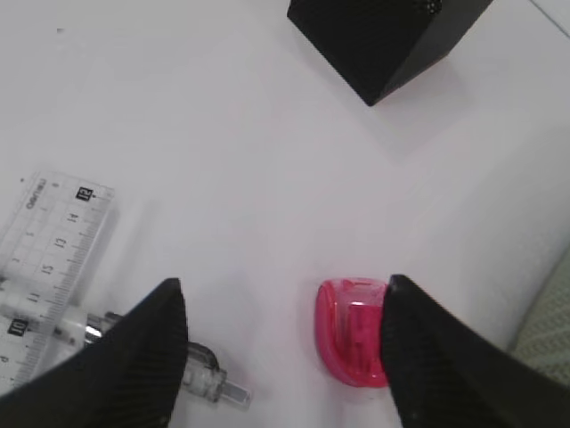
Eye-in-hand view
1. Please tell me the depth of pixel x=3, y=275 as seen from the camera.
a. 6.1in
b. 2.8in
a. 6.1in
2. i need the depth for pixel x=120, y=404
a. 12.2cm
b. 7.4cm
b. 7.4cm
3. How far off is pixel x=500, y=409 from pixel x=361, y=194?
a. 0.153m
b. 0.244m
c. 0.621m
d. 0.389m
a. 0.153m
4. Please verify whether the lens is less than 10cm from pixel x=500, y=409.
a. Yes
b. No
a. Yes
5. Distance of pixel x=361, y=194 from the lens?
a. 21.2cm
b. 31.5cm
a. 21.2cm
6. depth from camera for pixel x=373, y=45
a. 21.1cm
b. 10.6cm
a. 21.1cm
